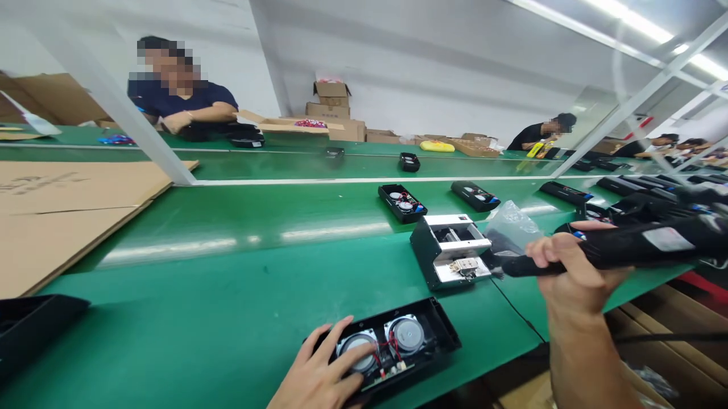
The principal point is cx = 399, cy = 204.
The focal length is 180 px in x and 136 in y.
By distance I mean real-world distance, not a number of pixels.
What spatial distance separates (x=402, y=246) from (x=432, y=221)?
6.19 inches

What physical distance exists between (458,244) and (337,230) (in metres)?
0.367

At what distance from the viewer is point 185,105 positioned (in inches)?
40.14

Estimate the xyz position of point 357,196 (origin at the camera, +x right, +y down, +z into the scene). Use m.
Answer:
(-0.167, -0.040, 0.703)

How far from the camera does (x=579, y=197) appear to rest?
93.2cm

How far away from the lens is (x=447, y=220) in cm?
43.2

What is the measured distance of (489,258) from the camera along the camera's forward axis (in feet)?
1.498

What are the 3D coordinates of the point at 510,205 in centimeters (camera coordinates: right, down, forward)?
(28.2, 0.5, 45.3)

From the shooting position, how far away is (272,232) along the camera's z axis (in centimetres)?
51.6

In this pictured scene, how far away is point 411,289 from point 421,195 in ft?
1.497

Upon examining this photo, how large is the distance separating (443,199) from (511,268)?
0.530 meters

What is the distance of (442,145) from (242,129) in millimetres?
1331

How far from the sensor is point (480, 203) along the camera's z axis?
0.773 meters

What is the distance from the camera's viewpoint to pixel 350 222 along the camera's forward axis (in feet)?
1.946

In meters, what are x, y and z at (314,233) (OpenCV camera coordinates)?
(-0.256, 0.115, 0.534)

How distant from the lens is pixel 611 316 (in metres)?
0.894

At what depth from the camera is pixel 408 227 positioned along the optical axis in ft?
1.921
